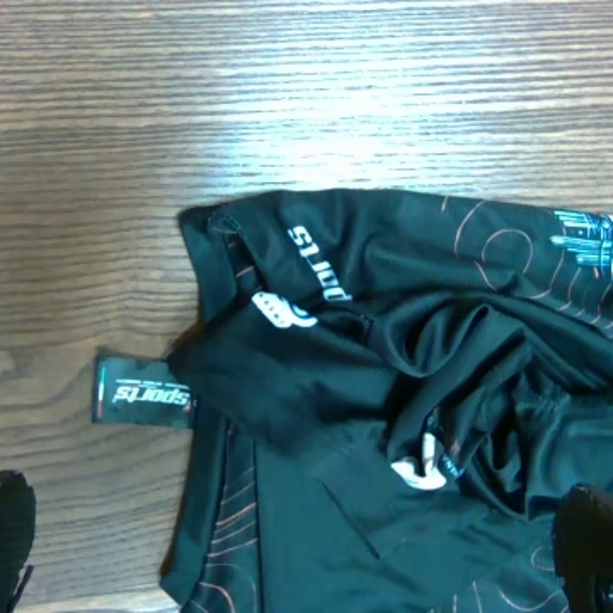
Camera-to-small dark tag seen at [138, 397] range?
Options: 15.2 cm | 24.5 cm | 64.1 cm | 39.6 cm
24.5 cm
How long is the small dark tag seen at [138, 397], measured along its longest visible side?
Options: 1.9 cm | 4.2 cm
4.2 cm
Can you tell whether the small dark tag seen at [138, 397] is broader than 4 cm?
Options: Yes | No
No
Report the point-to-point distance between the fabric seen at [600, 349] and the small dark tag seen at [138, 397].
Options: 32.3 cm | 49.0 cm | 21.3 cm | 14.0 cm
21.3 cm
